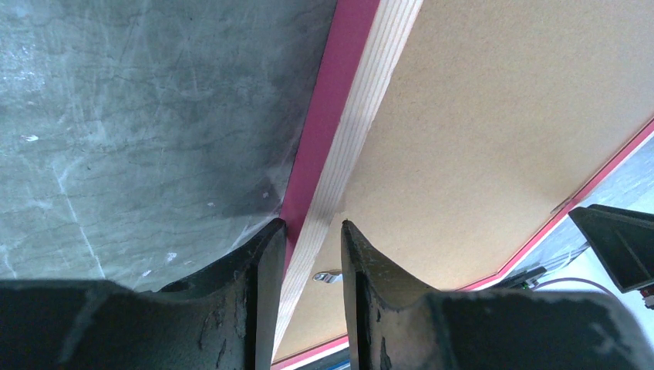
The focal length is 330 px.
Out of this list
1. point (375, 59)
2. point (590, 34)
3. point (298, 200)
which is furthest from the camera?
point (590, 34)

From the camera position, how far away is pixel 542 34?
14.5 centimetres

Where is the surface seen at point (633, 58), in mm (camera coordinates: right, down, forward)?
(184, -77, 197)

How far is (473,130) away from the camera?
171 mm

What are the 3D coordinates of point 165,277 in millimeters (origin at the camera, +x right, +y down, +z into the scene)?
(-74, 41, 151)

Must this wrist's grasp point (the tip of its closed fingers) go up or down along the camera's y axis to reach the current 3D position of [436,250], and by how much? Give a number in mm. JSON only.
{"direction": "down", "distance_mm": 32}

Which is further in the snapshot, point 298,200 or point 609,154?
point 609,154

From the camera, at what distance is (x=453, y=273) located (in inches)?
12.73

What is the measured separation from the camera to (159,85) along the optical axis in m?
0.093

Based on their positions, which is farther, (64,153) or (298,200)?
(298,200)

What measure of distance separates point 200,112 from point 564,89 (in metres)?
0.194

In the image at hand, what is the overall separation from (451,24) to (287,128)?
7.0 cm

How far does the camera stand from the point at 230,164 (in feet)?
0.407

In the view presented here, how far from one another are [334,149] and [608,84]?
7.87 inches

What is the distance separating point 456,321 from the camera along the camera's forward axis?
1.26 inches

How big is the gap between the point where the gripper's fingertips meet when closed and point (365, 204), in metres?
0.035

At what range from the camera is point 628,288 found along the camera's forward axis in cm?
27.8

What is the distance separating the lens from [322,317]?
0.808 ft

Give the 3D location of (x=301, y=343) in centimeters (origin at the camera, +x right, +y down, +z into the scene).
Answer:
(-2.0, 12.4, 26.2)

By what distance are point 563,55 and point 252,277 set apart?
18.1 cm

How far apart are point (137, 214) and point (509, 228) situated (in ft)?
1.009

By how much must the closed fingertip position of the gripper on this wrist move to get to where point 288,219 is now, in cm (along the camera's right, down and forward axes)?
(-1.1, -0.3, 0.1)

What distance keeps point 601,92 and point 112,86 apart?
26.2cm

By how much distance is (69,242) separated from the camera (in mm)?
115

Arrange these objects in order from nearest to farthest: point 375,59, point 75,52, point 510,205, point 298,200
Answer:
point 75,52
point 375,59
point 298,200
point 510,205

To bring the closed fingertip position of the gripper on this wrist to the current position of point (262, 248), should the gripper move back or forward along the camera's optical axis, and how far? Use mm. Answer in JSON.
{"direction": "back", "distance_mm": 46}

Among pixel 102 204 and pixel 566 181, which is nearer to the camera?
pixel 102 204
